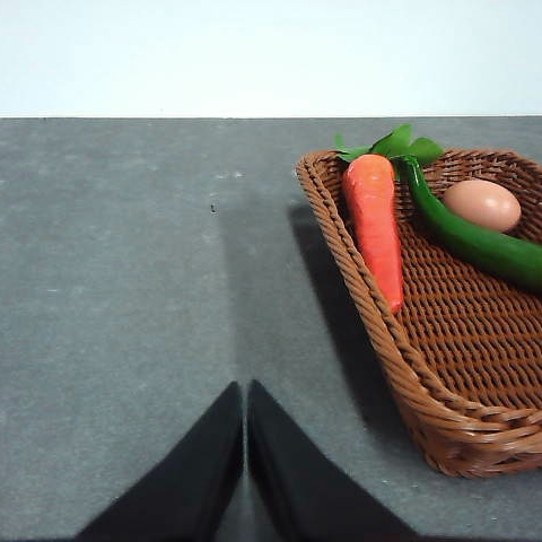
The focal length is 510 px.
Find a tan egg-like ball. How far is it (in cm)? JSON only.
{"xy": [489, 206], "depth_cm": 39.2}
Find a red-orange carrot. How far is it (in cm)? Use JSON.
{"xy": [368, 180], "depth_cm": 37.4}
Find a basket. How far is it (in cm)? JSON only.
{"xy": [491, 364], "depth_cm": 29.3}
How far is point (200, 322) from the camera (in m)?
0.340
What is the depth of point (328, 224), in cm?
32.1
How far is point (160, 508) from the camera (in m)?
0.072
